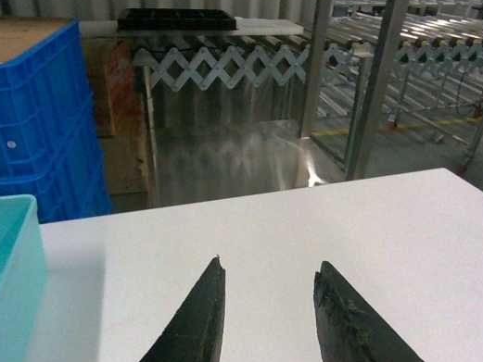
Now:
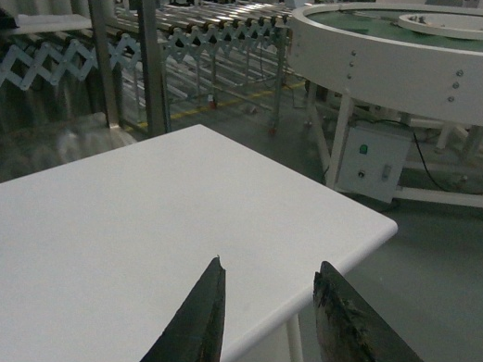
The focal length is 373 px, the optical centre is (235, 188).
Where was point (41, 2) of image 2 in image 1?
[254, 6]
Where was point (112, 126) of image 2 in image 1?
[303, 137]
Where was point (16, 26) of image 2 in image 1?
[235, 28]
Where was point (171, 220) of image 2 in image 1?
[443, 301]
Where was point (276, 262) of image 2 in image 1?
out of view
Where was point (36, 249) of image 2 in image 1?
[286, 293]
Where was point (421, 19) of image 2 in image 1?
out of view
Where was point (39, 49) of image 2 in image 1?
[252, 51]
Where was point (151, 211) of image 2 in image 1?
[412, 278]
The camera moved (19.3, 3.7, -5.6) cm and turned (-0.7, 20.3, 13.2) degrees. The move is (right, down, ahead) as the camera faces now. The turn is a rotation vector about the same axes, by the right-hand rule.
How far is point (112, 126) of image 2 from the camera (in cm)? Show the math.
Same point in image 1: (303, 137)
Lens distortion: small
Without the rotation = (303, 137) rotated by (0.7, -20.3, -13.2) degrees = (156, 133)
Parallax in x = 156 - 112 = 44 px
Pixels from centre = 156 - 235 = -79 px
Depth = (focal length * move right - pixels from centre * move ahead) / parallax = (373 * 19.3 - (-79) * (-5.6)) / 44 = (7198.9 - 442.4) / 44 = 6756.5 / 44 = 153.6 cm
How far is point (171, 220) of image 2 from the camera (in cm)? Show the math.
Same point in image 1: (443, 301)
Lens distortion: small
Without the rotation = (443, 301) rotated by (0.7, -20.3, -13.2) degrees = (310, 252)
Parallax in x = 310 - 171 = 139 px
Pixels from centre = 310 - 235 = 75 px
Depth = (focal length * move right - pixels from centre * move ahead) / parallax = (373 * 19.3 - 75 * (-5.6)) / 139 = (7198.9 - (-420)) / 139 = 7618.9 / 139 = 54.8 cm
